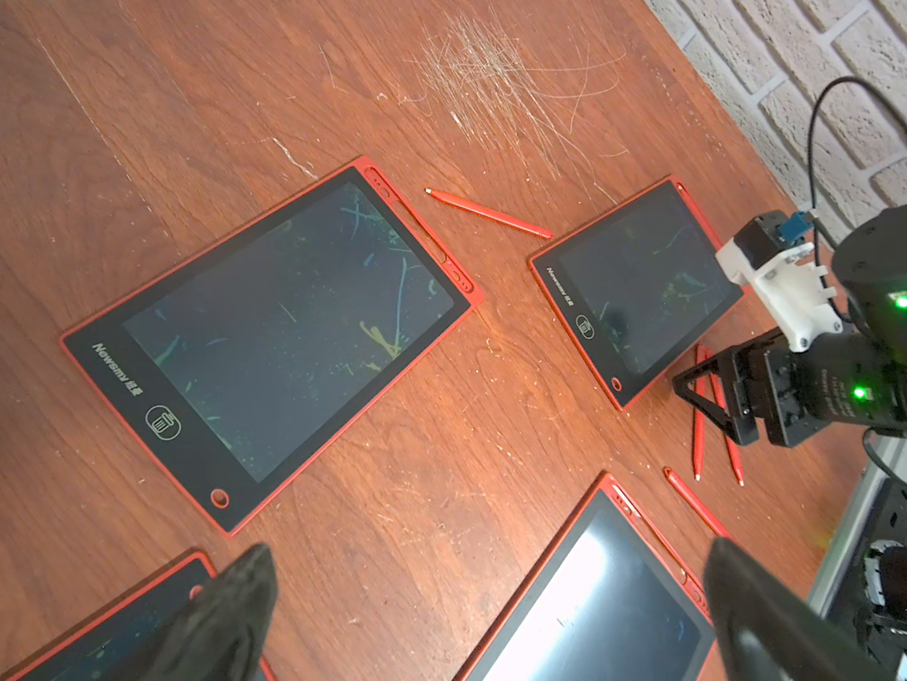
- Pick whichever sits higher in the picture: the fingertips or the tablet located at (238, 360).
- the tablet located at (238, 360)
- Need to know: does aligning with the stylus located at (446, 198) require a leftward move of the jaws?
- yep
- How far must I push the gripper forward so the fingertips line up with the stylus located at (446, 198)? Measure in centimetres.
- 29.5 centimetres
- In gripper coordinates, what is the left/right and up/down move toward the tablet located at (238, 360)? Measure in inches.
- 6.4 inches to the left and 2.6 inches down
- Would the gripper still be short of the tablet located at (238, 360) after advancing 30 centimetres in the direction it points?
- nope
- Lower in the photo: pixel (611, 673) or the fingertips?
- pixel (611, 673)
